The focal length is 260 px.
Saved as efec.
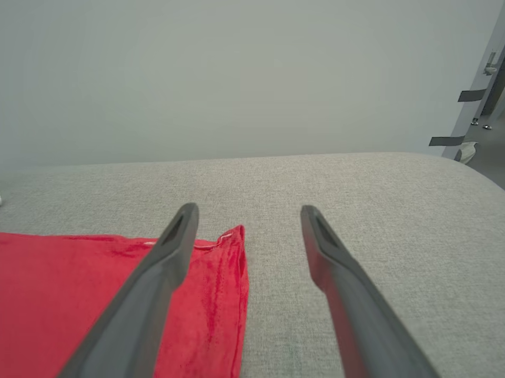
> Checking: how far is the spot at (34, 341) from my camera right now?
158 millimeters
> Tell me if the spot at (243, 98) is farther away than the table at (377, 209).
yes
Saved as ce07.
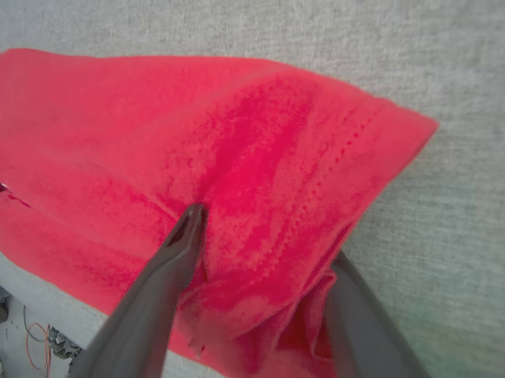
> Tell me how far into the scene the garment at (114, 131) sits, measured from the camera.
123 millimeters
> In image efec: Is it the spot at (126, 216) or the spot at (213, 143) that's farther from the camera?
the spot at (213, 143)
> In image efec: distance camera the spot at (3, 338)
159 millimeters
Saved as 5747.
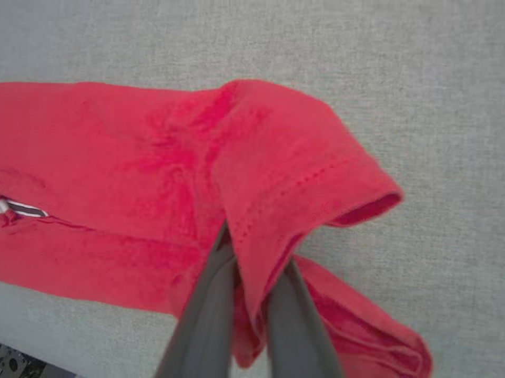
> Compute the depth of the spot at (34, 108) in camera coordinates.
184 millimeters
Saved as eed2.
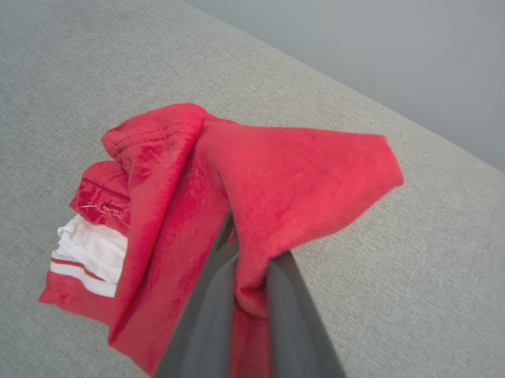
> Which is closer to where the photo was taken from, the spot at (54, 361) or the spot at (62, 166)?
the spot at (54, 361)
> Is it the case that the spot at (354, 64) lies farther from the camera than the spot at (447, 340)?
yes
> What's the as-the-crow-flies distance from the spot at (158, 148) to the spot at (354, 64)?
492 millimeters
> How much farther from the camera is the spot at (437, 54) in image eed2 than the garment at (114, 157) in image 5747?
249 millimeters
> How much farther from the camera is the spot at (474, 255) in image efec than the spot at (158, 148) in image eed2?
68 millimeters
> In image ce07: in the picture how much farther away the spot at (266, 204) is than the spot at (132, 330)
32 millimeters
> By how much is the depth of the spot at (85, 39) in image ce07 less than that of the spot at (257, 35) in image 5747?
26 millimeters
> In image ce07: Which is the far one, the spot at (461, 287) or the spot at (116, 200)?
the spot at (116, 200)
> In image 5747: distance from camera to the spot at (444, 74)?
140 millimeters
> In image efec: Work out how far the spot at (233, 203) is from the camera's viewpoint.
274 millimeters
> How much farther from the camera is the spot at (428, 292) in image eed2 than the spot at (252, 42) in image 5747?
78 millimeters
